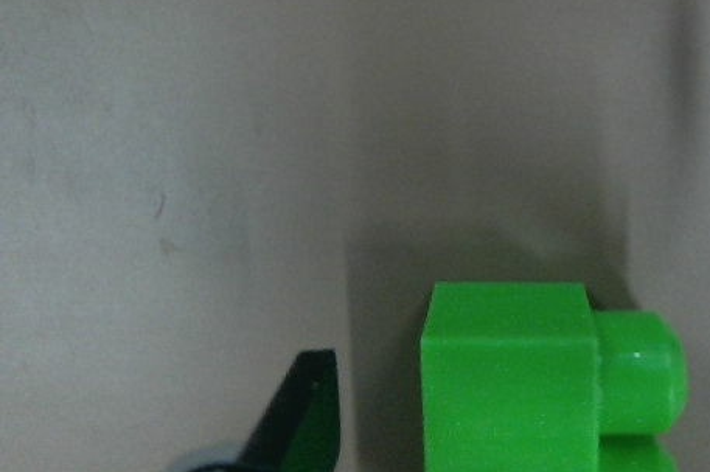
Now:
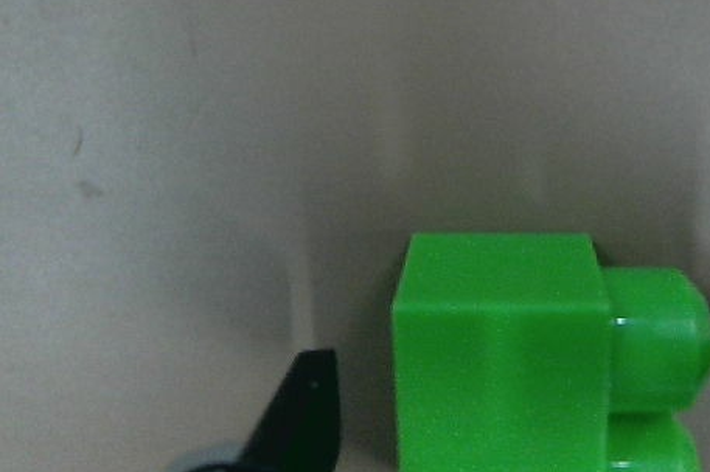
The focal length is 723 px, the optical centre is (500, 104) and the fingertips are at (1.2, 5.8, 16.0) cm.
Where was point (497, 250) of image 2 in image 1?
[506, 297]
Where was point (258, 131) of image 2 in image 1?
[309, 197]
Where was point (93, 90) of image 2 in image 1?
[175, 164]
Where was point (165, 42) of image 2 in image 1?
[235, 125]
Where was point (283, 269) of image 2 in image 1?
[327, 311]
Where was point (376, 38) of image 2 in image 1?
[405, 121]
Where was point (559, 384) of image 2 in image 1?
[556, 408]
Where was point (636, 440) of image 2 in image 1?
[624, 461]
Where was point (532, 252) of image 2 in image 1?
[534, 298]
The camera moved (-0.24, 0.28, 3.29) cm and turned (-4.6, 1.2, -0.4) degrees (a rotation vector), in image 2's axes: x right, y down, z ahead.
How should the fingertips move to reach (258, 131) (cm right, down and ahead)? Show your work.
In image 1: (309, 197)
Lens distortion: small
Corrected for the turn = (309, 197) rotated by (4.6, -1.2, 0.4) degrees = (294, 137)
Disparity in x = 294 − 258 = 36 px
Pixels from centre = 294 − 500 = -206 px
Depth = (focal length × move right − pixels from centre × move ahead) ÷ disparity = (723 × (-0.24) − (-206) × 3.29) ÷ 36 = (-173.52 − (-677.74)) ÷ 36 = 504.22 ÷ 36 = 14.0 cm
Right of the camera = (x − centre x) × depth ÷ focal length = (258 − 500) × 14.0 ÷ 723 = -4.7 cm
Down from the camera = (y − centre y) × depth ÷ focal length = (131 − 104) × 14.0 ÷ 723 = 0.5 cm
Offset = (right, down, depth) − fingertips = (-4.7, 0.5, 14.0) − (1.2, 5.8, 16.0) = (-5.9, -5.3, -2.0) cm
Between the fingers? no
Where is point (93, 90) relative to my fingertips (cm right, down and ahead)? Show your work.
In image 1: (175, 164)
Lens distortion: small
Corrected for the turn = (175, 164) rotated by (4.6, -1.2, 0.4) degrees = (158, 104)
Disparity in x = 158 − 93 = 65 px
Pixels from centre = 158 − 500 = -342 px
Depth = (focal length × move right − pixels from centre × move ahead) ÷ disparity = (723 × (-0.24) − (-342) × 3.29) ÷ 65 = (-173.52 − (-1125.18)) ÷ 65 = 951.66 ÷ 65 = 14.6 cm
Right of the camera = (x − centre x) × depth ÷ focal length = (93 − 500) × 14.6 ÷ 723 = -8.2 cm
Down from the camera = (y − centre y) × depth ÷ focal length = (90 − 104) × 14.6 ÷ 723 = -0.3 cm
Offset = (right, down, depth) − fingertips = (-8.2, -0.3, 14.6) − (1.2, 5.8, 16.0) = (-9.4, -6.1, -1.4) cm
Between the fingers? no
